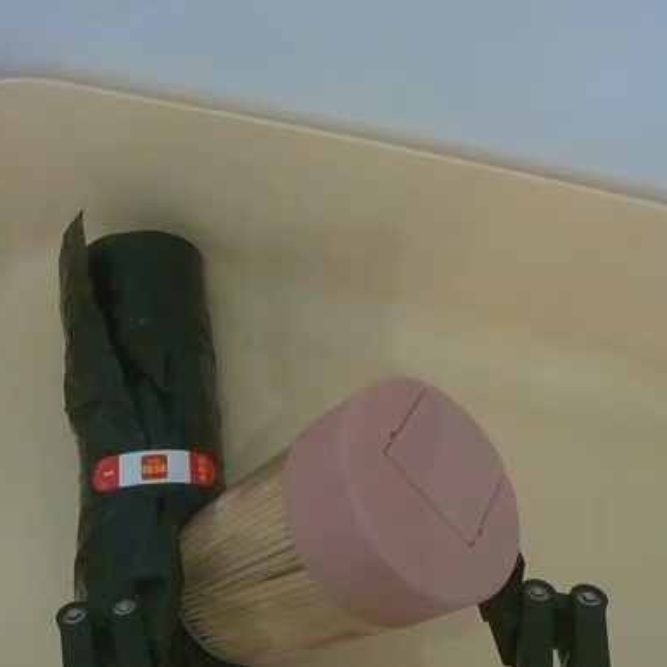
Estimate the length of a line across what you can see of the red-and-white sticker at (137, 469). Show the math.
Physical size ≈ 3.6 cm
Edges: (91, 472), (214, 466)
Apparent size = √((214 − 91)² + (472 − 466)²) = 123 px
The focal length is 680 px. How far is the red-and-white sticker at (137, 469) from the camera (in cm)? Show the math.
Depth = focal length × physical size / apparent size = 680 × 3.6 / 123 = 19.9 cm
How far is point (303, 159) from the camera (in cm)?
21.1
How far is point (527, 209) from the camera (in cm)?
20.0
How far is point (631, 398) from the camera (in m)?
0.238
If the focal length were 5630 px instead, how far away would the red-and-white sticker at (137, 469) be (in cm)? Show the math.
Depth = focal length × physical size / apparent size = 5630 × 3.6 / 123 = 164.8 cm
